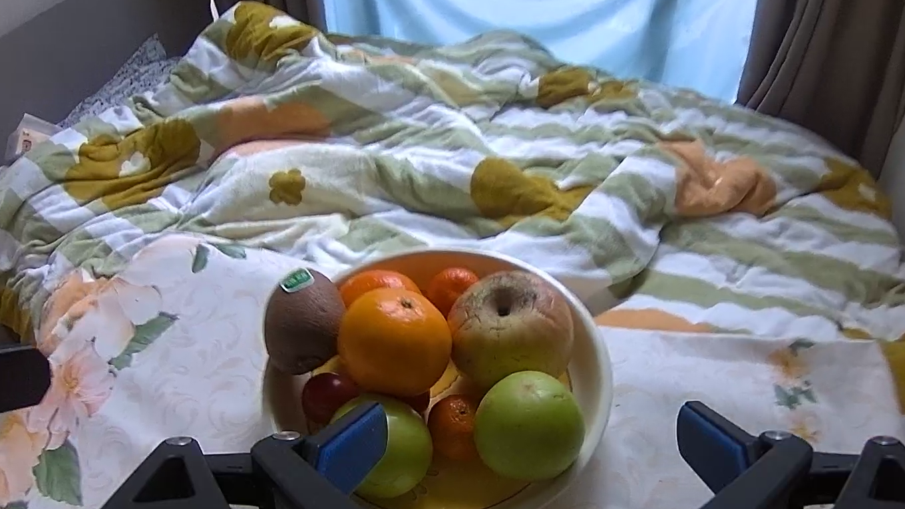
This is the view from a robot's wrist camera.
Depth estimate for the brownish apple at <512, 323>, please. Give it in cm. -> 25.0 centimetres.
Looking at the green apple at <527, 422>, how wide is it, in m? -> 0.050 metres.
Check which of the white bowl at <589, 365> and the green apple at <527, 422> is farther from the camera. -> The white bowl.
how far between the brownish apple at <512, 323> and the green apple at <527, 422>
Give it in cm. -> 5.5 centimetres.
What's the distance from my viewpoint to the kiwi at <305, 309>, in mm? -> 240 millimetres.
